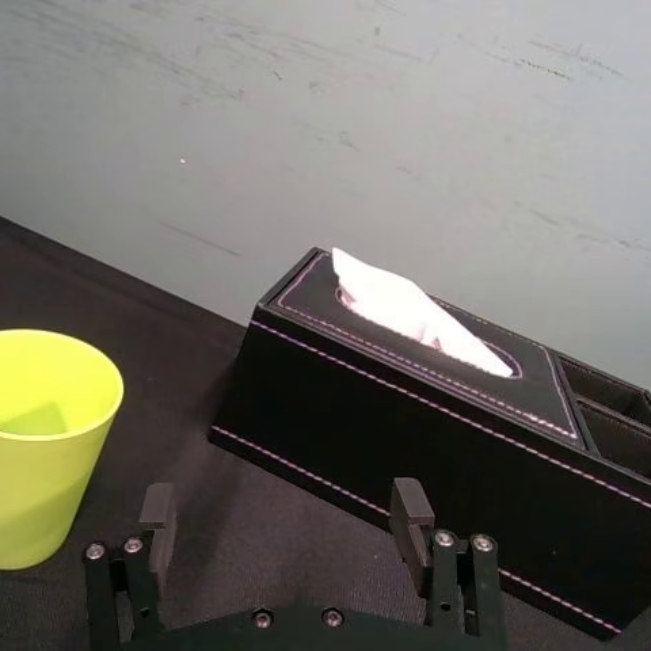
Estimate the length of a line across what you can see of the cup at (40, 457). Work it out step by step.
True size ≈ 9.3 cm
Opposite edges: (20, 330), (56, 550)
Size in pixels = √((56 - 20)² + (550 - 330)²) = 223 px
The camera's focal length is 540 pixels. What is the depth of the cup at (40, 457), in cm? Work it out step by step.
Depth = focal length × true size / size in pixels = 540 × 9.3 / 223 = 22.5 cm
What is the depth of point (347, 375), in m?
0.269
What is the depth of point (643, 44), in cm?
49.2
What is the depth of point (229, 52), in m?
0.616
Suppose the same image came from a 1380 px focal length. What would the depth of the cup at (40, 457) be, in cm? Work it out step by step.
Depth = focal length × true size / size in pixels = 1380 × 9.3 / 223 = 57.6 cm
